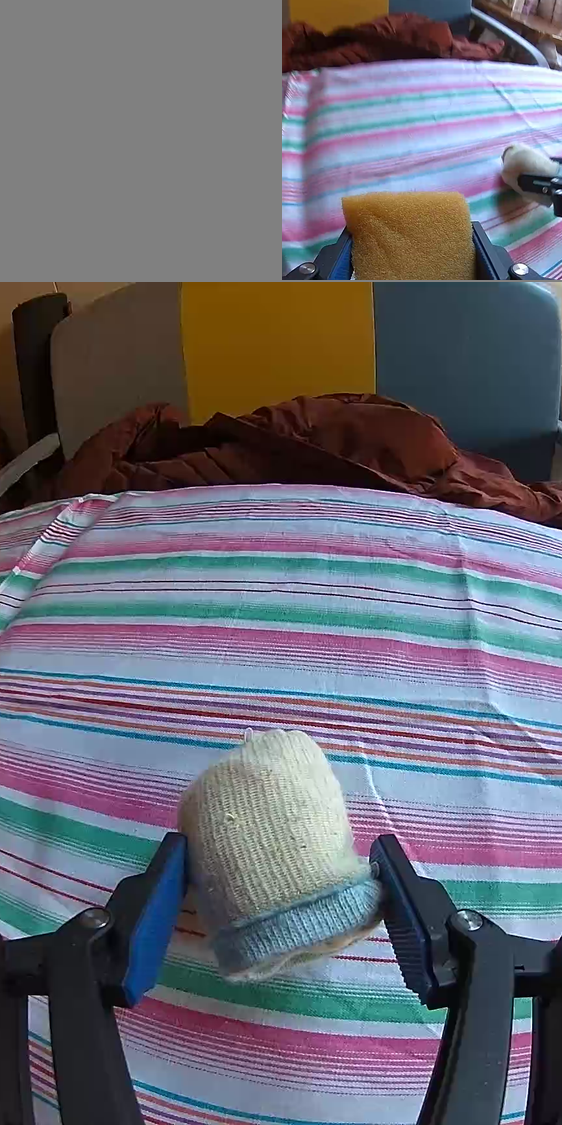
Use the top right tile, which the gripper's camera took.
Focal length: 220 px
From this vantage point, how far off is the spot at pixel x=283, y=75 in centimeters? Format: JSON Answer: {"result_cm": 33.6}
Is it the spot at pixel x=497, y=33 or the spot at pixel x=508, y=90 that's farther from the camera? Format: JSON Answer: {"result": "spot at pixel x=497, y=33"}
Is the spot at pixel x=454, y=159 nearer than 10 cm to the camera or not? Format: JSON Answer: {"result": false}
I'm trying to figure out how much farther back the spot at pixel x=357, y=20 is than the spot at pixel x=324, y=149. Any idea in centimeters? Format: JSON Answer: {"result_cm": 50.7}
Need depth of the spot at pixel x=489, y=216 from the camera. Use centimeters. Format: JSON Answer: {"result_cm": 20.7}
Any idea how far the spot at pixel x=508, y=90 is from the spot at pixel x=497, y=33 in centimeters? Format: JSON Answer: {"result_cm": 51.9}
